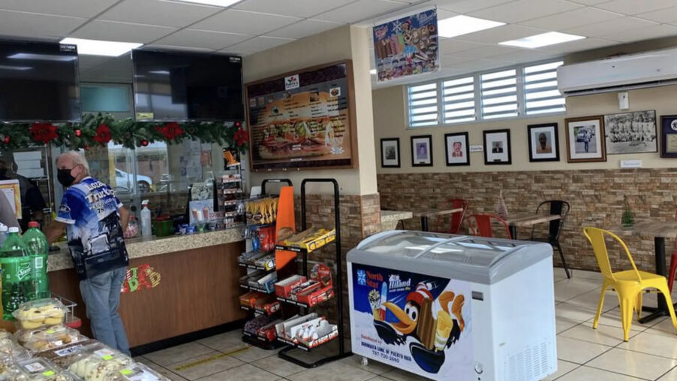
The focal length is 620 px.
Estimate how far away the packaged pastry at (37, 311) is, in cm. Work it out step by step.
Edges: (14, 318), (67, 309)
Real span ≈ 24.5 cm
Span in pixels = √((67 − 14)² + (318 − 309)²) = 54 px
Distance from the camera = focal length × real span / span in pixels = 620 × 24.5 / 54 = 281.3 cm
